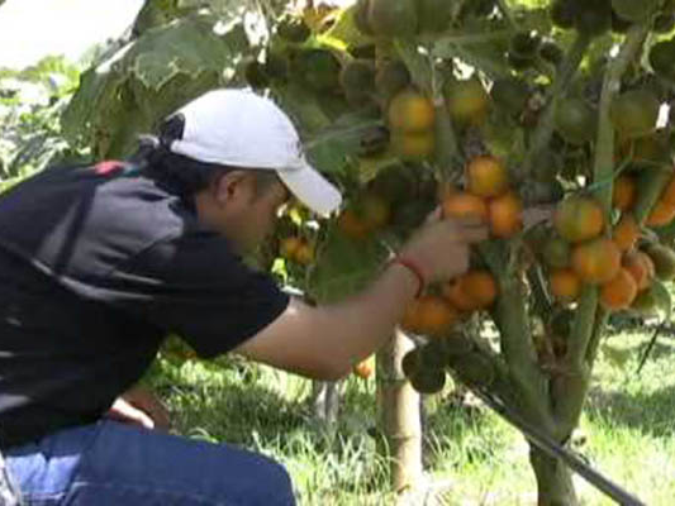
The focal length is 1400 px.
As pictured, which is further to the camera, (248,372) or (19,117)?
(19,117)

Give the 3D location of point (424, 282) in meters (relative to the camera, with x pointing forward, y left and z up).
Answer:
(2.42, -0.15, -0.05)

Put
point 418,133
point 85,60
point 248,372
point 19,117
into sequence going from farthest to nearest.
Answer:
point 19,117 → point 248,372 → point 85,60 → point 418,133

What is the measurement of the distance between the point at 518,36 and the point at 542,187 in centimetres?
29

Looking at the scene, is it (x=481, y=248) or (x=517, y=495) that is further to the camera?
(x=517, y=495)

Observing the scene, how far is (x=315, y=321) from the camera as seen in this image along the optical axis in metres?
2.53

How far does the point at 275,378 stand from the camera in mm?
8471

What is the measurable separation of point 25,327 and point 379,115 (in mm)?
734

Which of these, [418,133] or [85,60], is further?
[85,60]

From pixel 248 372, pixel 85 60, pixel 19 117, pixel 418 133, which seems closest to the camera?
pixel 418 133

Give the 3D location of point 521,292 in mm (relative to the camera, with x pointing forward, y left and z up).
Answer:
(2373, -312, -68)

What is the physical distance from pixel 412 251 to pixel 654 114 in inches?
19.5

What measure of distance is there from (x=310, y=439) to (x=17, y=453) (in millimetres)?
3769

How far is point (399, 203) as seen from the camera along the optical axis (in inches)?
98.5

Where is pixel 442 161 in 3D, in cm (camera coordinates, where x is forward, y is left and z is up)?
(236, -18, 15)

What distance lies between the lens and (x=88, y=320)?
2.50m

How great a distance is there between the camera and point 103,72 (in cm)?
296

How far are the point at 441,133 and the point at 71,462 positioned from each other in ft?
2.90

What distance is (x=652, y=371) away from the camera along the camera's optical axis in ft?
33.8

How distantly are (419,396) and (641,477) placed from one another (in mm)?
977

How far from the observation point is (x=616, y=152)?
7.60 feet

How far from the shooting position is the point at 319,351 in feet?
8.32

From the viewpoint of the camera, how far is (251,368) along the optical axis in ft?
28.1
